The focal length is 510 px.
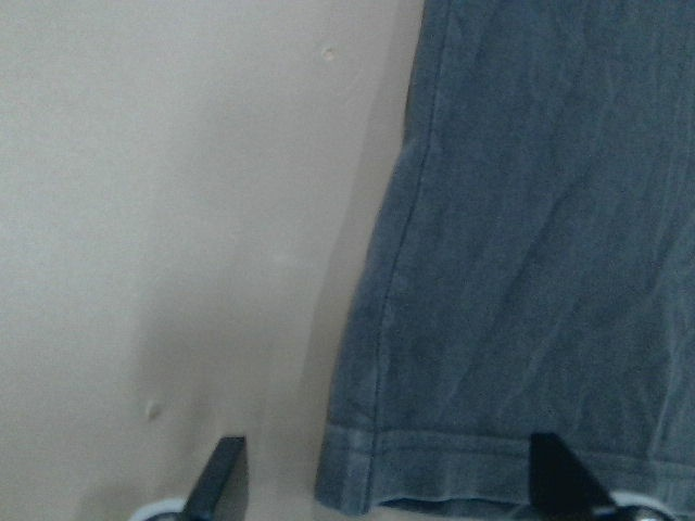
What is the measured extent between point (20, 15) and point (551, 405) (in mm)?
214

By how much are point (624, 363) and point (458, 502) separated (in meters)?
0.086

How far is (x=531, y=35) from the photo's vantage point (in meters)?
0.193

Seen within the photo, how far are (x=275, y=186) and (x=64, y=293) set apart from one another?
7.0cm

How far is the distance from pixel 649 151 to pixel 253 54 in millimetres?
166

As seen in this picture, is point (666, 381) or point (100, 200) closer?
point (100, 200)

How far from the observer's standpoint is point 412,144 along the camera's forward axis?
0.178 metres

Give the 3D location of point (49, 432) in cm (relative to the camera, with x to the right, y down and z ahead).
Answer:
(-8.7, 4.9, 14.7)

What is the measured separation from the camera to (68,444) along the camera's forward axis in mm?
148

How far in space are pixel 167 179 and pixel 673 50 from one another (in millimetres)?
214

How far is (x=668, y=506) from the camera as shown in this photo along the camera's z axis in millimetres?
196

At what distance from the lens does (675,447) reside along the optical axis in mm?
200

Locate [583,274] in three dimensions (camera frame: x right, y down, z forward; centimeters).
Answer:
(9.2, 0.4, 19.7)

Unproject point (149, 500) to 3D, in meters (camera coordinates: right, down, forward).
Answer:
(-0.061, 0.073, 0.155)

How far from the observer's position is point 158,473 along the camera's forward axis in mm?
156

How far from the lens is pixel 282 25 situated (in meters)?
0.164

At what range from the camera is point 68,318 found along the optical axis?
5.80 inches

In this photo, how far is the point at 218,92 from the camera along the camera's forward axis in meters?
0.158

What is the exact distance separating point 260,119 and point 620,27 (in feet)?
0.518

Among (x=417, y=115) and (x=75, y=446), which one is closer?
(x=75, y=446)

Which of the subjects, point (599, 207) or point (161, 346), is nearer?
point (161, 346)
